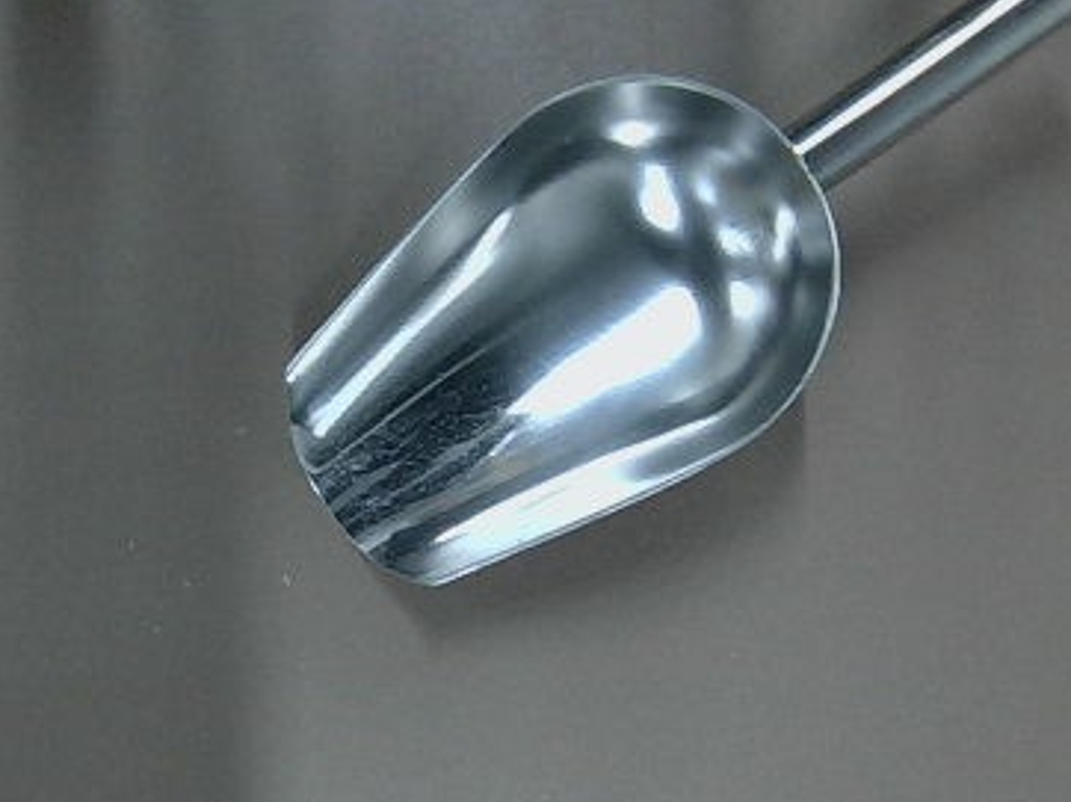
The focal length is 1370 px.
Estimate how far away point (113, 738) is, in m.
0.374
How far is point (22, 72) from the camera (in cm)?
37.7
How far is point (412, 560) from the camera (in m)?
0.358
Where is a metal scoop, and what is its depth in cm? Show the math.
Position in the image: (610, 303)
Opposite edges: (602, 82), (832, 313)
Size in the image = sqrt((832 - 602)^2 + (313 - 82)^2) = 326 px
Real size: about 7.9 cm
Distance = focal length * real size / size in the image = 1370 * 7.9 / 326 = 33.2 cm
